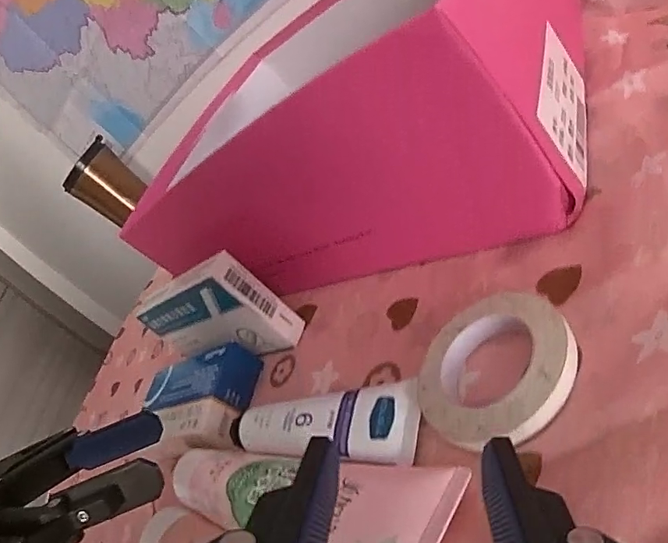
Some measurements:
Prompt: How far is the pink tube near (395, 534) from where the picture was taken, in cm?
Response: 13cm.

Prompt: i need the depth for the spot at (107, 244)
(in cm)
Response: 110cm, roughly.

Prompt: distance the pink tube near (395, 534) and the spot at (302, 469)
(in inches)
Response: Straight line: 2in.

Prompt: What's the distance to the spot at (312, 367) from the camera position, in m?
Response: I'd estimate 0.24m.

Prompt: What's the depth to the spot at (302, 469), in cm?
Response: Around 10cm.

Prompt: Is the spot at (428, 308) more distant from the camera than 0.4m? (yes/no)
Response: no

